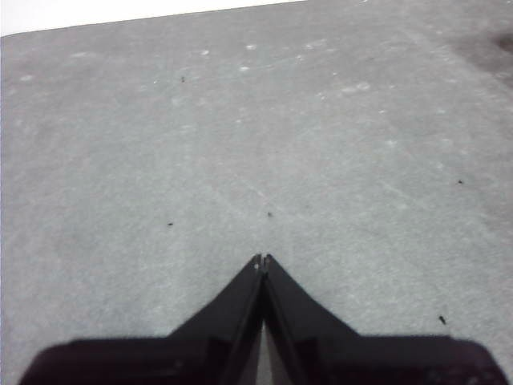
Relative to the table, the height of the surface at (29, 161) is 0 cm.
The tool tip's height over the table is 8 cm.
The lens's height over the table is 18 cm.
